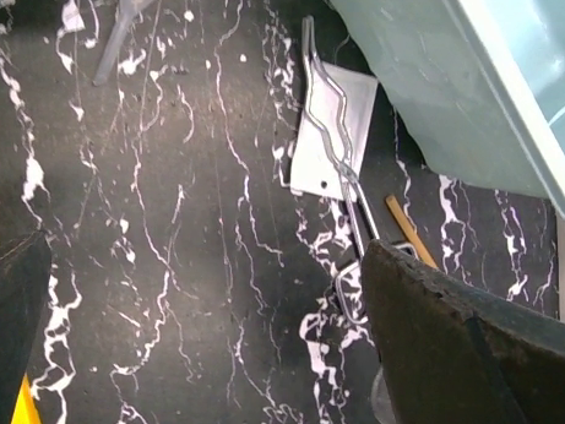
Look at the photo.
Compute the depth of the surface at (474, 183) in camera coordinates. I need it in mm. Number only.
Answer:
397
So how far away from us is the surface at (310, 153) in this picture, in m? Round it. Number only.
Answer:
0.40
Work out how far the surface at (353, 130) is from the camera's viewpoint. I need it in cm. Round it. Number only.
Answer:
42
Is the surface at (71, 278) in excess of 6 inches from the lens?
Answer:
Yes
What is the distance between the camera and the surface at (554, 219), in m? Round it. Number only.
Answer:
0.51
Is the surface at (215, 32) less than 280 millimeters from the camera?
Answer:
No
